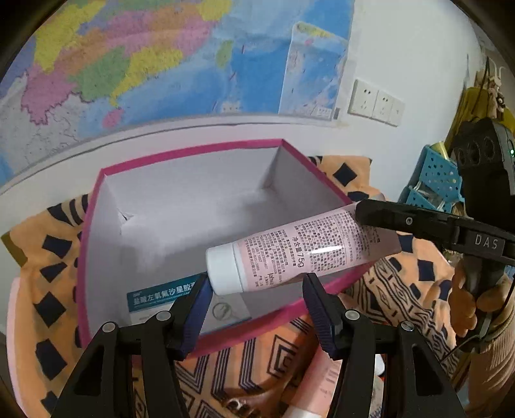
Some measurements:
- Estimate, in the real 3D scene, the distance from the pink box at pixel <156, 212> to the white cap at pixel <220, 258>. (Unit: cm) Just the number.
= 24.4
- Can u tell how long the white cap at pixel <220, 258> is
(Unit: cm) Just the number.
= 3.0
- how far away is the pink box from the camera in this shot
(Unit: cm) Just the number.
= 30.2
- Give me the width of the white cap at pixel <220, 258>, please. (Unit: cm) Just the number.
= 1.8
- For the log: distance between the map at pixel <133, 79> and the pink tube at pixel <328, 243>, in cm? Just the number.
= 31.2
